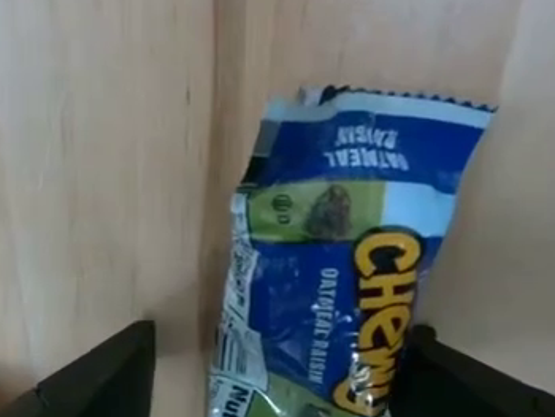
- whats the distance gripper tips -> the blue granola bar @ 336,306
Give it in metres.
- 0.032 m.
